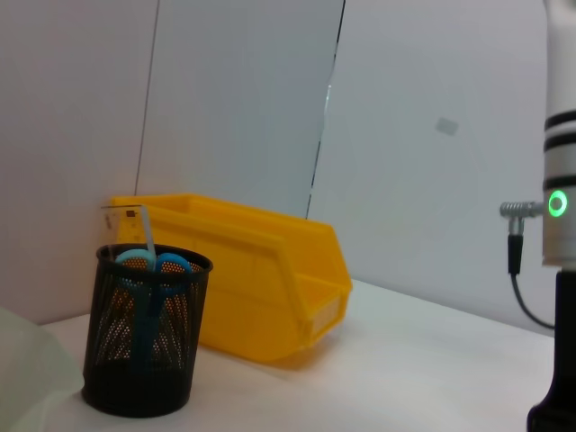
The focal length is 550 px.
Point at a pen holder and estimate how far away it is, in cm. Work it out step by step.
Pixel: (144, 333)
Edges: (90, 325), (197, 337)
Size in the image = sqrt((197 - 90)**2 + (337 - 325)**2) = 108 px
Actual size ~ 7.4 cm
Distance from the camera = focal length * actual size / size in the image = 550 * 7.4 / 108 = 37.7 cm
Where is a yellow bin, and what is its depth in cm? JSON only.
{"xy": [261, 279], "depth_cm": 47.9}
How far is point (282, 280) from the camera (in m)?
0.470
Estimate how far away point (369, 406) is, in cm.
45.7
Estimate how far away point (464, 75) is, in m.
0.809
